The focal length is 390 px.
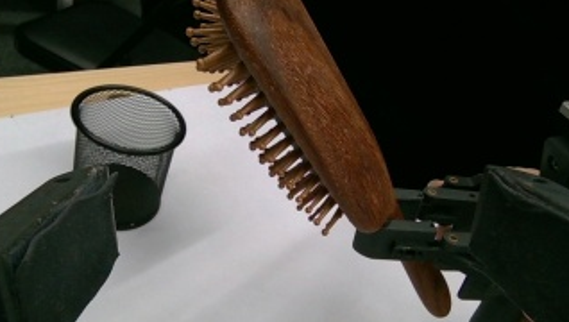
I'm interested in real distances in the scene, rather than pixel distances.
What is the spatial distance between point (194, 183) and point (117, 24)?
0.856m

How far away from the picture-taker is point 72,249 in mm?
71

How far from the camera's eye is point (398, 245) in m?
0.203

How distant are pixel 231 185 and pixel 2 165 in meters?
0.226

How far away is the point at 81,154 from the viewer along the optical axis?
0.992 feet

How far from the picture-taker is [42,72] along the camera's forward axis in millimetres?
1477

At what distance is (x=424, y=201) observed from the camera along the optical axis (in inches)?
9.21

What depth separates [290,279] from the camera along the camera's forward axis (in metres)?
0.383

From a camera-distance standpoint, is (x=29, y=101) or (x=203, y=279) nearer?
(x=203, y=279)

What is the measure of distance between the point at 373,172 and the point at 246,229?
25.7cm

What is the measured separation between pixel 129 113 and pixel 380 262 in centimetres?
31.9

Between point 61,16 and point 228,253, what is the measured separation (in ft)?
3.092

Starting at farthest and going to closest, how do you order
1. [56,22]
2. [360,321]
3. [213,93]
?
[56,22] > [213,93] > [360,321]

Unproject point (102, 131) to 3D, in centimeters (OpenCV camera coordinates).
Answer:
(-15.2, -2.5, 32.1)

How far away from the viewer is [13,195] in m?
0.326

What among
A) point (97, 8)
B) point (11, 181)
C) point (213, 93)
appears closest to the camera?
point (11, 181)

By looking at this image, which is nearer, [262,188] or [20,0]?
[262,188]

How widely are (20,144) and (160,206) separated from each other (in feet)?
0.494

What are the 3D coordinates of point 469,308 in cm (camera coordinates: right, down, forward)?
(21.8, 17.4, 45.5)

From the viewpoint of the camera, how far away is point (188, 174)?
437 mm

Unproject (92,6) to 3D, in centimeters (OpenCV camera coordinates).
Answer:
(-55.3, -44.5, 111.1)

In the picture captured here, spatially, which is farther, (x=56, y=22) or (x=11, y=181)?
(x=56, y=22)

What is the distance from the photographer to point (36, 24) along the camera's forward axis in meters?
0.939
